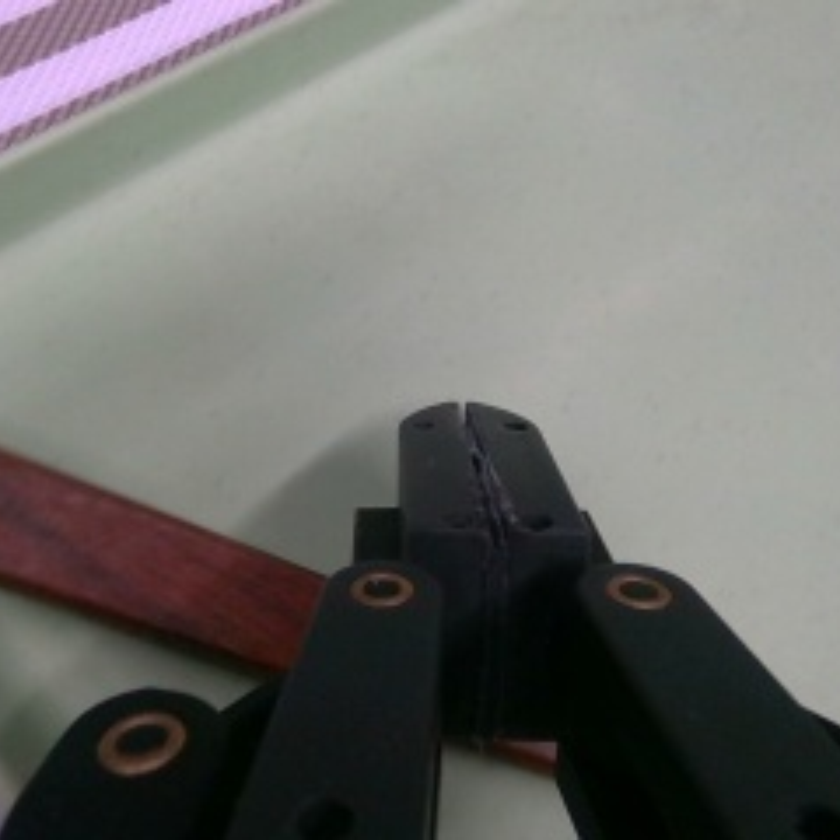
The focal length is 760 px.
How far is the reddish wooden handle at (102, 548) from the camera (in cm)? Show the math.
Actual size ≈ 1.5 cm
Edges: (83, 607), (120, 497)
Apparent size = √((120 - 83)² + (607 - 497)²) = 116 px
Distance from the camera = focal length × actual size / apparent size = 760 × 1.5 / 116 = 9.8 cm
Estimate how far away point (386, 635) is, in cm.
6.4
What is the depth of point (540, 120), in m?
0.151
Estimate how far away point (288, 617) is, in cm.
8.8
